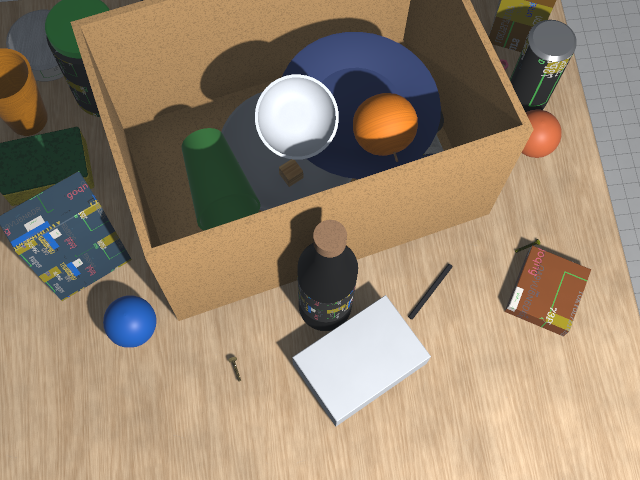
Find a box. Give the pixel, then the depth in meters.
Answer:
[65, 236], 0.882 meters

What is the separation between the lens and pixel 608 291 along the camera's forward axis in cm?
102.4

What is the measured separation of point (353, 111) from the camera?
961 millimetres

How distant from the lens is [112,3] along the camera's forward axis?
114.4 cm

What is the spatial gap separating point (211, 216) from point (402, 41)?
344 mm

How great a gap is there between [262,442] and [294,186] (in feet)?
0.97

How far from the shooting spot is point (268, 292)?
1017 mm

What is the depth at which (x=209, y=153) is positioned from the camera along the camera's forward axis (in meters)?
0.97

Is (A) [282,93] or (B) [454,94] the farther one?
(B) [454,94]

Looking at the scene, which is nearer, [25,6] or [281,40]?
[281,40]

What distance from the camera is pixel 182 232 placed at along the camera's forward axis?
1037 mm

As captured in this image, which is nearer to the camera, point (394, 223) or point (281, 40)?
point (394, 223)

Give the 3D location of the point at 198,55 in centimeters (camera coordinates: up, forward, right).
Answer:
(20.5, 99.7, -13.5)

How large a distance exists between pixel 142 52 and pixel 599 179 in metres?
0.55

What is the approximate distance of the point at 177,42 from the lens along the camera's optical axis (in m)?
0.96

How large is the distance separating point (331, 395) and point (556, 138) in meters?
0.40

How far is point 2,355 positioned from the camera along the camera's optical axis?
989 mm

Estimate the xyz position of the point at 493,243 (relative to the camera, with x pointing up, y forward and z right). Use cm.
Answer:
(-0.4, 104.1, 20.2)
